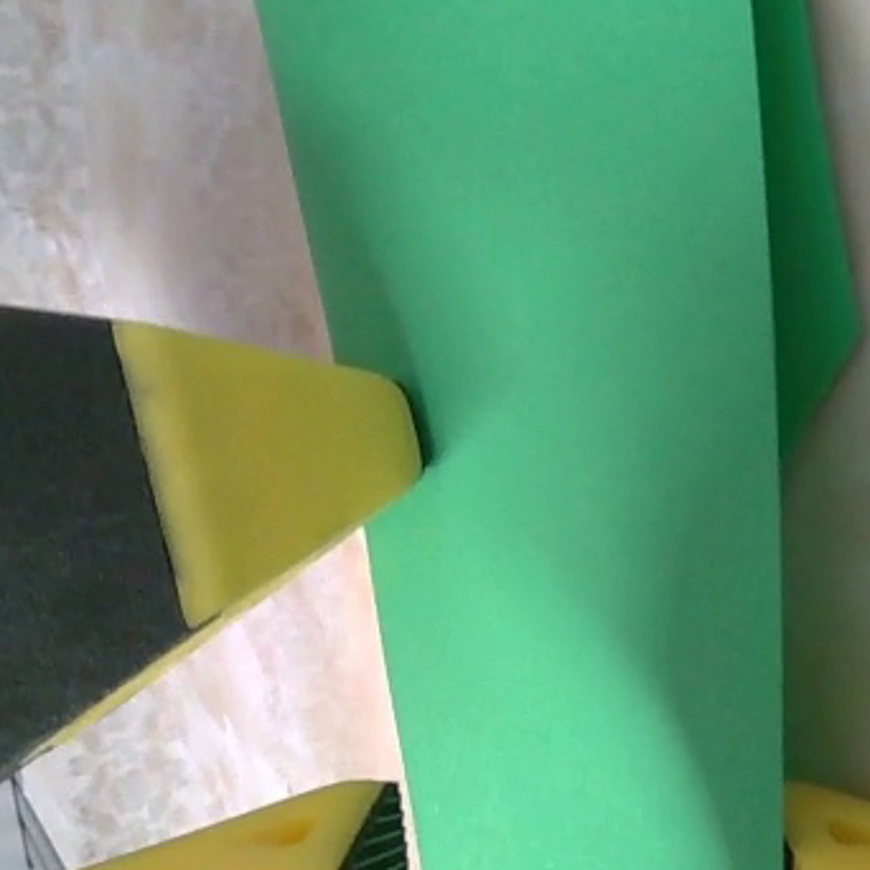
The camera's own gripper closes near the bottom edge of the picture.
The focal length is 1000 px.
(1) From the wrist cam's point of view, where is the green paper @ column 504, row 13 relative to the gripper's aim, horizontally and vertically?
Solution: Move the gripper 0.7 cm to the left and 6.8 cm up.
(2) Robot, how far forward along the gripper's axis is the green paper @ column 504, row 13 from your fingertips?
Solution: Approx. 4.8 cm.
